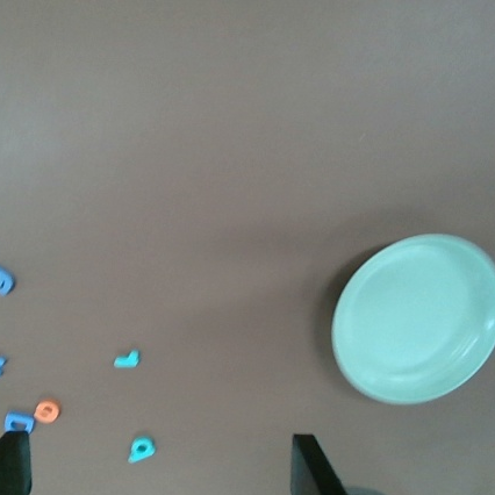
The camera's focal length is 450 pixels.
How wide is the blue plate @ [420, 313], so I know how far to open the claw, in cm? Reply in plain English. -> The estimated width of the blue plate @ [420, 313] is 20.2 cm.
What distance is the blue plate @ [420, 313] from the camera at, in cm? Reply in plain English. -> The estimated depth of the blue plate @ [420, 313] from the camera is 51.7 cm.
